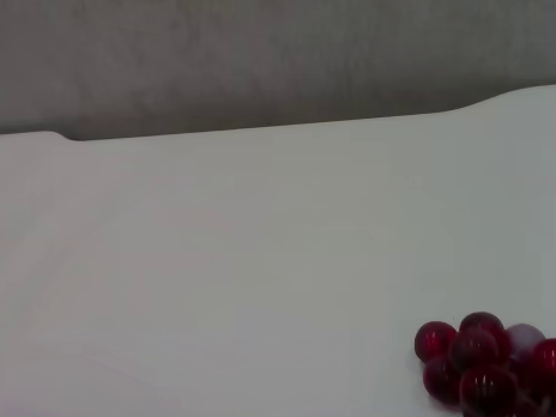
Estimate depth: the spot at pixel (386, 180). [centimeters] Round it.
It's 45 cm away.

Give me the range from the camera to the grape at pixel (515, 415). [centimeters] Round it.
Somewhere near 24 cm.

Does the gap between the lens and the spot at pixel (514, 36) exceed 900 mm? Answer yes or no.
No.

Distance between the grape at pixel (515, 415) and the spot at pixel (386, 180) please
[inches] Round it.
Just about 9 in.

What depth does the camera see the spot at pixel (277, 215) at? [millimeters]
It's roughly 457 mm from the lens.

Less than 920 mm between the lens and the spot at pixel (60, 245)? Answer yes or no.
Yes.

